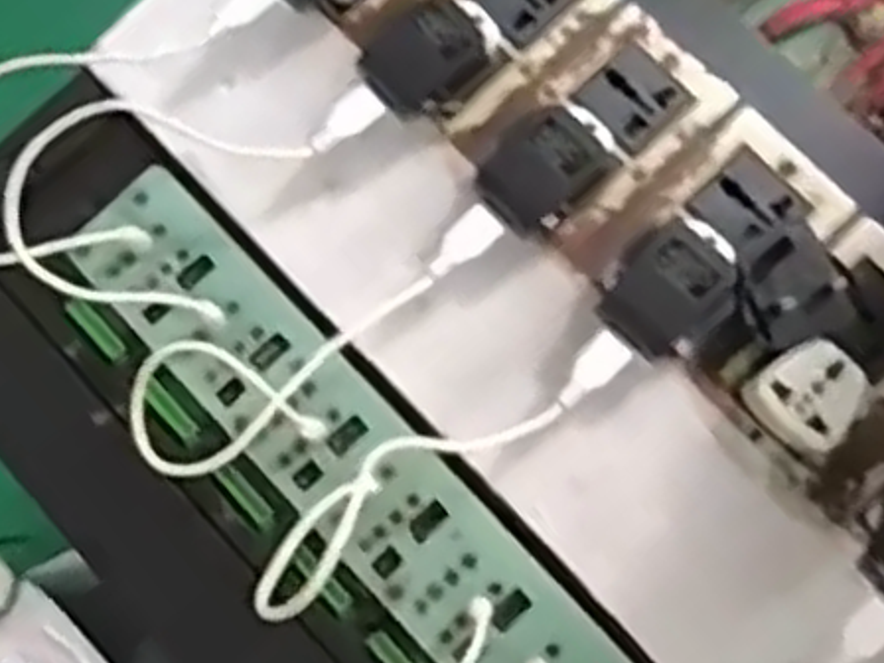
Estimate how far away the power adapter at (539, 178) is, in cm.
54.7
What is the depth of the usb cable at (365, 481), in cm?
54.0
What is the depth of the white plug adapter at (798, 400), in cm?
54.9
